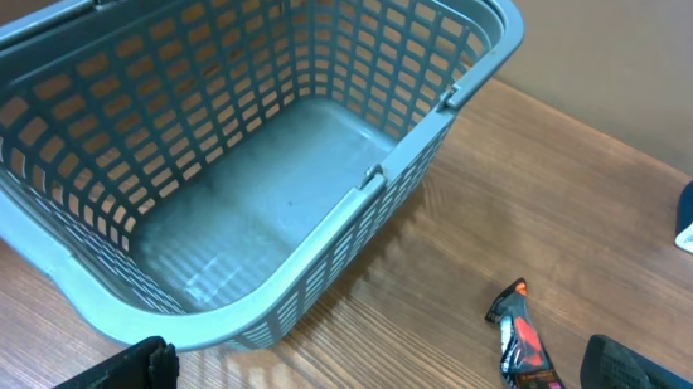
estimated depth of the red-black wrapper: 48.4 cm
TCP lateral offset to the red-black wrapper: Right: 17.7 cm
